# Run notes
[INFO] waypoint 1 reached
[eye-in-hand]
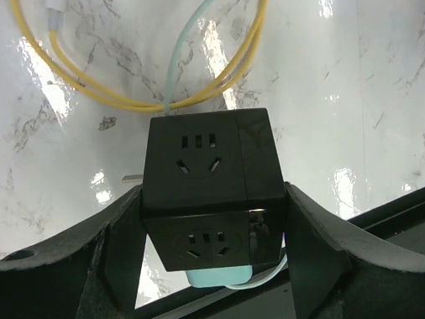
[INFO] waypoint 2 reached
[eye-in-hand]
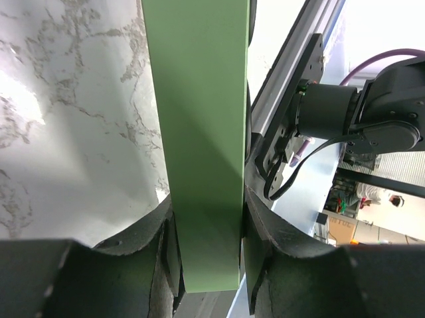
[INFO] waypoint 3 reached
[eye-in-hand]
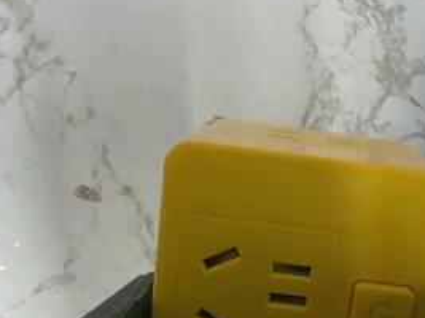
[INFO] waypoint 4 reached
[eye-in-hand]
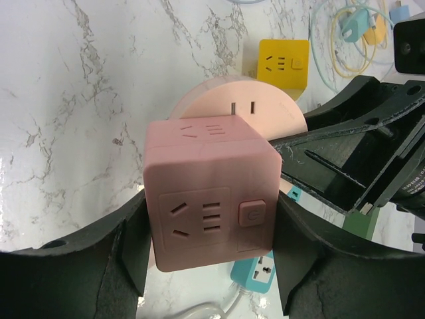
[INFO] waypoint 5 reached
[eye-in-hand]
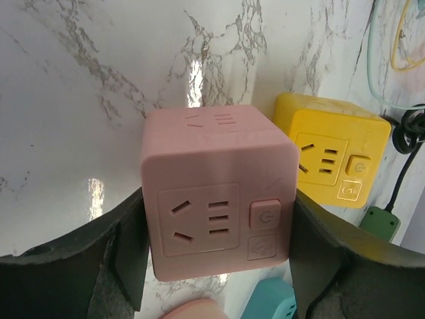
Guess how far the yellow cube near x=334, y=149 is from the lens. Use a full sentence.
The yellow cube near x=334, y=149 lies at roughly 6.9in from the camera.
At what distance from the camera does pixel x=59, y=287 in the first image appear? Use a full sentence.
Along the camera's viewing axis, pixel x=59, y=287 in the first image is 2.6in out.
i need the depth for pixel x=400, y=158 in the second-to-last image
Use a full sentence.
The distance between the lens and pixel x=400, y=158 in the second-to-last image is 6.8in.
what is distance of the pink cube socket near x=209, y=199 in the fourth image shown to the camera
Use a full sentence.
From the lens, the pink cube socket near x=209, y=199 in the fourth image shown is about 4.3in away.
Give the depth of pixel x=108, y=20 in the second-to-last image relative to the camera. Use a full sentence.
From where the picture was taken, pixel x=108, y=20 in the second-to-last image is about 10.0in away.
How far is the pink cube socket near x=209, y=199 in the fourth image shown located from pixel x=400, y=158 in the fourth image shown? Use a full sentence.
From the pink cube socket near x=209, y=199 in the fourth image shown to pixel x=400, y=158 in the fourth image shown it is 5.6in.
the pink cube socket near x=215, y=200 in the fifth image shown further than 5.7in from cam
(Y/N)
N
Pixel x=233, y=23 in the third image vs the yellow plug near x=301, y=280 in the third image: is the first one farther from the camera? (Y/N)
Y
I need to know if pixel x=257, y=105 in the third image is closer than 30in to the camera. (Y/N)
Y
